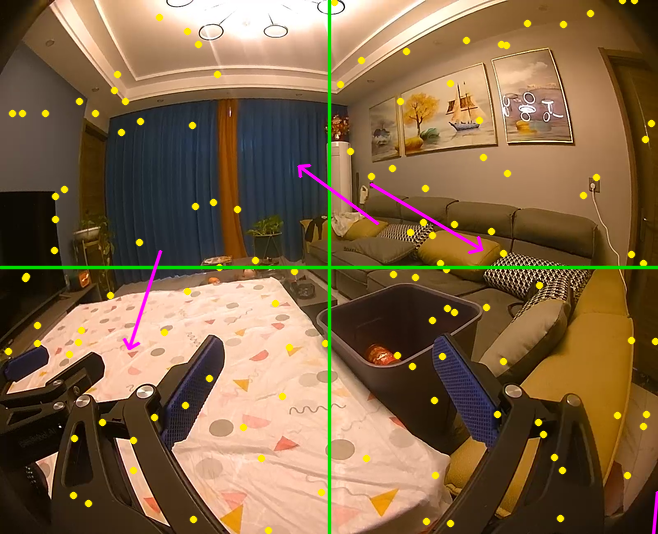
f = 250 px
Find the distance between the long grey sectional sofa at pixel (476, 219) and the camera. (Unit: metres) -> I'd estimate 1.69 meters.
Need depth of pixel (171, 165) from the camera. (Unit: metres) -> Depth: 2.70 meters.
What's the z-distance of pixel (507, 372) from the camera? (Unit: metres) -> Roughly 0.44 meters from the viewpoint.
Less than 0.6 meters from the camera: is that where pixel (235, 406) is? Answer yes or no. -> yes
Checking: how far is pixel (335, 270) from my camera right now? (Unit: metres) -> That's 2.31 meters.
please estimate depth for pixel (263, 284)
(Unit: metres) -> The depth is 0.78 meters.
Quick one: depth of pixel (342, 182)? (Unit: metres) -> Around 3.39 meters.
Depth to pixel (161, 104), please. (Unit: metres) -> Approximately 2.36 meters.
